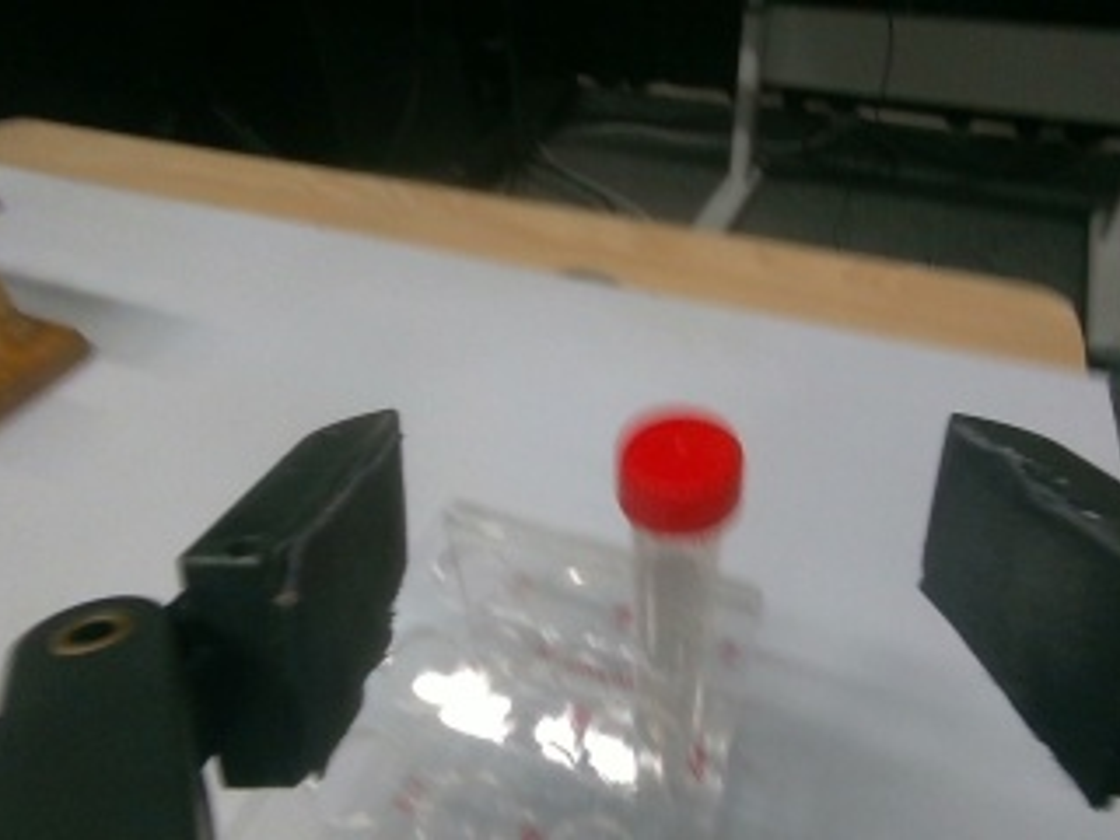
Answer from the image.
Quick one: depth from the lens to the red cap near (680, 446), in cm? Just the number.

12.3

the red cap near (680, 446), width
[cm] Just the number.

1.9

